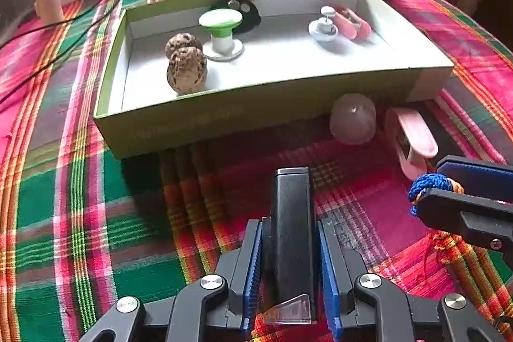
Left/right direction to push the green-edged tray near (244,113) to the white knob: right.
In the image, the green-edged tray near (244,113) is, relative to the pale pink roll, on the left.
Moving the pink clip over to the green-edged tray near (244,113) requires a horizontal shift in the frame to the left.
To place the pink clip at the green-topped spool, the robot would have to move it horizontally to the left in the image.
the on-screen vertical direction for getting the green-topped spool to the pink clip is down
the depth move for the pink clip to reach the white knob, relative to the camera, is farther
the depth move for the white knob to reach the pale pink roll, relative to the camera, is closer
